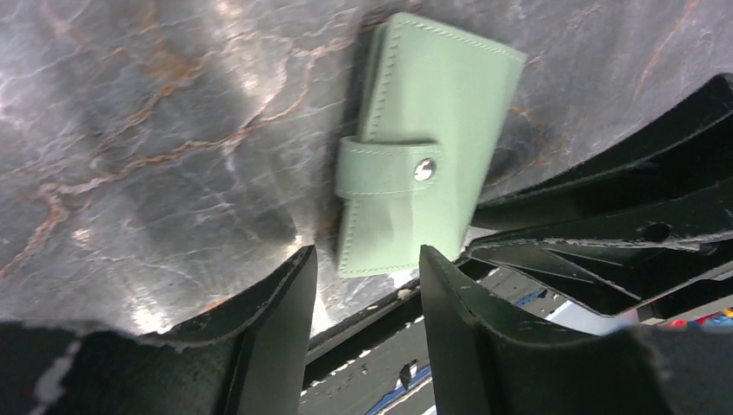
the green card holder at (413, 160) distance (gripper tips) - 4 cm.
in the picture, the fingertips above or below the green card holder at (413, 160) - Below.
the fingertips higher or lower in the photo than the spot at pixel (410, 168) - Lower.
